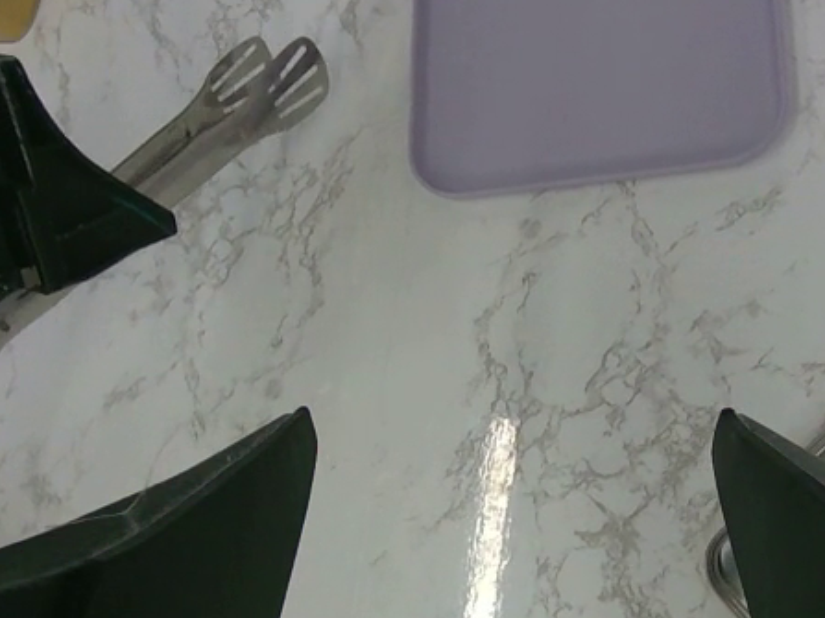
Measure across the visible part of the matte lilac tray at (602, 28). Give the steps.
Actual size ≈ 23.0 cm
Edge pixels: (414, 40), (785, 40)
Size in pixels = 785 - 414 = 371 px
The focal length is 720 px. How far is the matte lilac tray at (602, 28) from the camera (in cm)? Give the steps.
Distance = focal length * actual size / size in pixels = 720 * 23.0 / 371 = 44.6 cm
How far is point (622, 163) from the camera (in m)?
0.41
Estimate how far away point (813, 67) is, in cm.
39.0
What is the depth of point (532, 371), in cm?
40.9
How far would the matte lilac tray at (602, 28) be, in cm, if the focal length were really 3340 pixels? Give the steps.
Distance = focal length * actual size / size in pixels = 3340 * 23.0 / 371 = 207.1 cm
